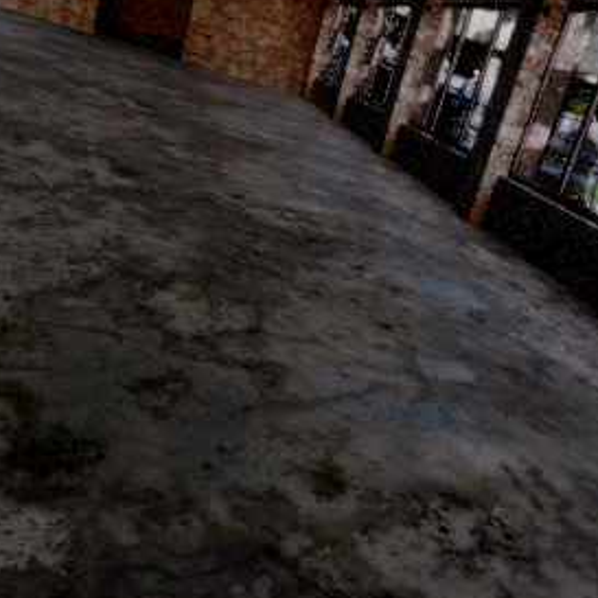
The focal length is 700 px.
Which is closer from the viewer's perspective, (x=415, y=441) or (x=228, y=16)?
(x=415, y=441)

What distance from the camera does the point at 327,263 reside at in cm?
554

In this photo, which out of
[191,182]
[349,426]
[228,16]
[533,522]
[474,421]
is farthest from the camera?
[228,16]

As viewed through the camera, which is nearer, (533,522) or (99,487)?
(99,487)

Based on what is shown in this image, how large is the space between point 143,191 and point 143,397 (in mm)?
3427

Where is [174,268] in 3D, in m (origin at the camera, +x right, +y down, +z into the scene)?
(-0.75, -0.19, 4.55)

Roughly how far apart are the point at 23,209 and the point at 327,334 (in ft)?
7.27

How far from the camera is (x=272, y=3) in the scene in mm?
20957

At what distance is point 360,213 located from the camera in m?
7.72

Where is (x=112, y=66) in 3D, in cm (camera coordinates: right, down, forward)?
(-350, -449, 1433)

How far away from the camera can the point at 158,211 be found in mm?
5665

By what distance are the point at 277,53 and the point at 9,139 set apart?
16201mm

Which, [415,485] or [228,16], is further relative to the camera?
[228,16]

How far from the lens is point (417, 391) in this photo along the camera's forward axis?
373cm

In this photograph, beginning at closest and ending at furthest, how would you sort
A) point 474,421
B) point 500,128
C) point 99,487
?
point 99,487, point 474,421, point 500,128

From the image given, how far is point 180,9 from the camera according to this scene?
29.0 metres

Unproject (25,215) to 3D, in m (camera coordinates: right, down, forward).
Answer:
(-1.71, -0.52, 4.75)

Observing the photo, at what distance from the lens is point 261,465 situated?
2729 millimetres

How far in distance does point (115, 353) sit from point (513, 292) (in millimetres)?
4123

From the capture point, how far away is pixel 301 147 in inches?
443

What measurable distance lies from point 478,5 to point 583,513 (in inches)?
386

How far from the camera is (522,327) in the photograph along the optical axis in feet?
17.5

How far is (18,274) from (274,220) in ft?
9.52
